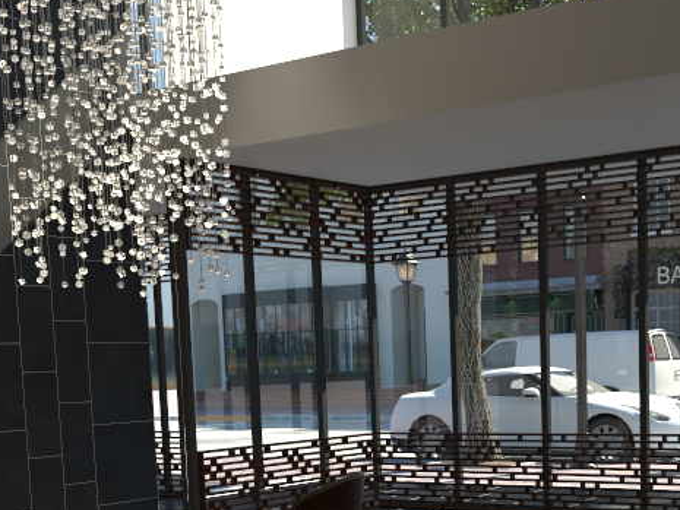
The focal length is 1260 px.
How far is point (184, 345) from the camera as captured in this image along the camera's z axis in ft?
30.9

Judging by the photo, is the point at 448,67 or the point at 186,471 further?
the point at 186,471

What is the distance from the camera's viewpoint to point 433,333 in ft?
35.6

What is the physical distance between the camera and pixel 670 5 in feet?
23.6

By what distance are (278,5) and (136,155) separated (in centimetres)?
377

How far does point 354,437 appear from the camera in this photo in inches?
432

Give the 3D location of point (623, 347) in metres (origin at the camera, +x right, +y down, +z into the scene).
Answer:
(2.20, 0.70, 9.75)

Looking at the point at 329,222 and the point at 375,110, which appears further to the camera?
the point at 329,222

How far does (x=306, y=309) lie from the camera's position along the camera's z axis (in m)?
10.6

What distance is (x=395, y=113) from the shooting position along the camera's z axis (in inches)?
328

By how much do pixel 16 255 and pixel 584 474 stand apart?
15.0 ft

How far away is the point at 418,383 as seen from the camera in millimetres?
10923

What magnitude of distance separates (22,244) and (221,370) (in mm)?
2467

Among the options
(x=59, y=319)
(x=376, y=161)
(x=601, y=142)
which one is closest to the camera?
(x=59, y=319)

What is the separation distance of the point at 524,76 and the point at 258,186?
311cm

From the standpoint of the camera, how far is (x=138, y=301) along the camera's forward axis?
9.17 metres

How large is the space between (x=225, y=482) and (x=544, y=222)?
3266 mm

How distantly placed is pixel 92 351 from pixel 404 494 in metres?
3.35

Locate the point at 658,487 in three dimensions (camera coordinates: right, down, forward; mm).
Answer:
(2457, 1762, 9474)

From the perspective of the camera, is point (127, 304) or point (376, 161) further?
point (376, 161)

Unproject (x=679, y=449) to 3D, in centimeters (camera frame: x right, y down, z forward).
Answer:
(256, 144, 931)

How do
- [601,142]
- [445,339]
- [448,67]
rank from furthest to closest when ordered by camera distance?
[445,339], [601,142], [448,67]

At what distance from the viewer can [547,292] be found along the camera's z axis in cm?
1019
